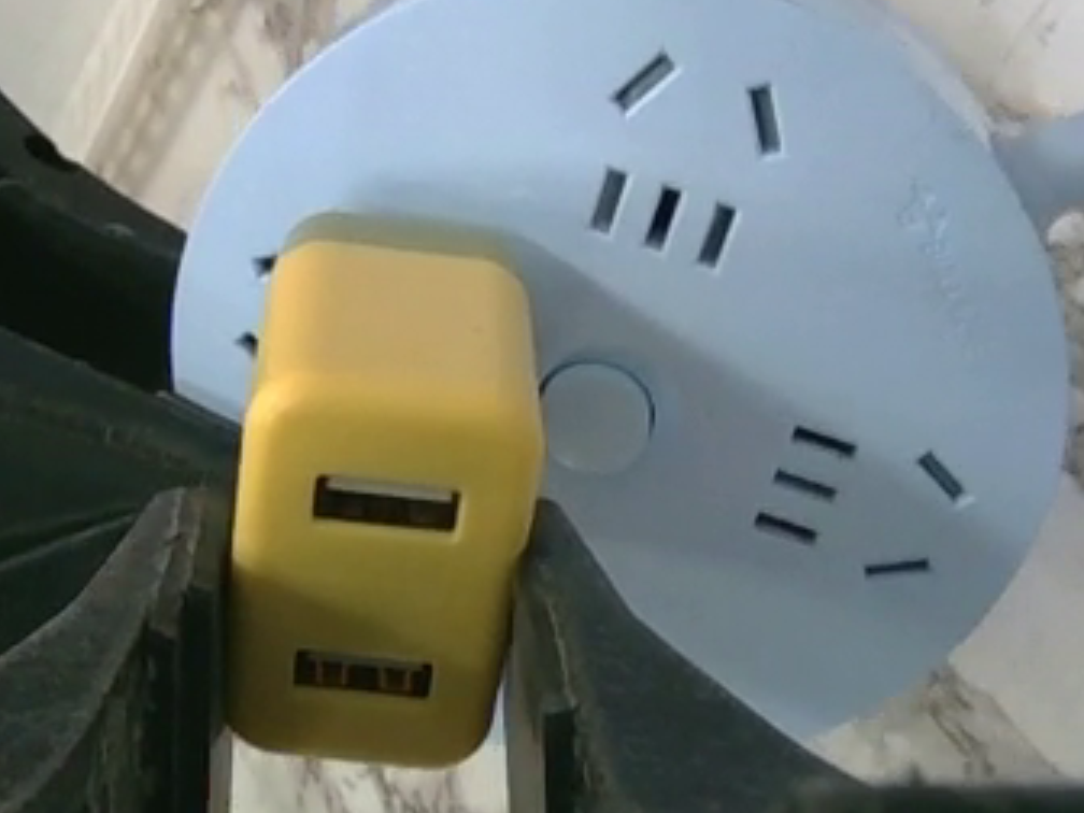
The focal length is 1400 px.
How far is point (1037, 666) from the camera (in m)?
0.252
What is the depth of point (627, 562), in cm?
17.2
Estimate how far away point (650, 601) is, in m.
0.174
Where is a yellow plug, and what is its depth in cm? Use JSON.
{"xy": [395, 401], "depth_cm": 11.9}
